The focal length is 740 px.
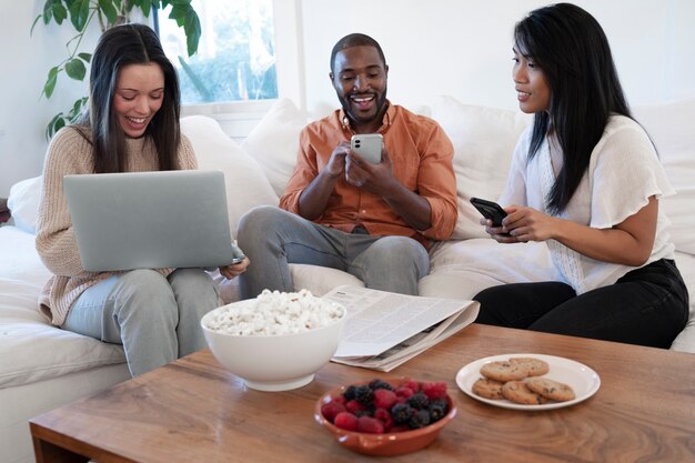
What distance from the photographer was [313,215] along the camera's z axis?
210 cm

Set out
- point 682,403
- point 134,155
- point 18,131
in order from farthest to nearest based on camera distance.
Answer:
point 18,131 → point 134,155 → point 682,403

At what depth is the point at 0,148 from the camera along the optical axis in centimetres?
309

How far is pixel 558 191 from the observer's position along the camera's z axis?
1587 millimetres

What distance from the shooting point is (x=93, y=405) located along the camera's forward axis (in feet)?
3.48

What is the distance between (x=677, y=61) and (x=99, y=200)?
1.72 meters

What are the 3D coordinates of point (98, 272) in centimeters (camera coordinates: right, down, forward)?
(-57, 9, 168)

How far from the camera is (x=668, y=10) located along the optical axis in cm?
219

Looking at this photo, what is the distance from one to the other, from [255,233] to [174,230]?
1.56ft

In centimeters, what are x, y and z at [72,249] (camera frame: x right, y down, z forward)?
(-60, 4, 162)

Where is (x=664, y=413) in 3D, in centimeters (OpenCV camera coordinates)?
(39, 23, 92)

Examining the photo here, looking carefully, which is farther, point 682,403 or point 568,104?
point 568,104

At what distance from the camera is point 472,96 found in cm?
255

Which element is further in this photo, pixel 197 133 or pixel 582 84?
pixel 197 133

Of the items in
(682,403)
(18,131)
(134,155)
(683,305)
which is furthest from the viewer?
(18,131)

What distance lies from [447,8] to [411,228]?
0.90 metres

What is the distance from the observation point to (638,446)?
2.76ft

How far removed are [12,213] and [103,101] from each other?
0.92 metres

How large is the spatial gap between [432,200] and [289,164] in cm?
59

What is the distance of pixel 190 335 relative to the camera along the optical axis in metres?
1.60

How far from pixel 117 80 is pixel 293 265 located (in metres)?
0.64

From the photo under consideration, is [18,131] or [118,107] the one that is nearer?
[118,107]

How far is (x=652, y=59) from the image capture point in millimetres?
2250
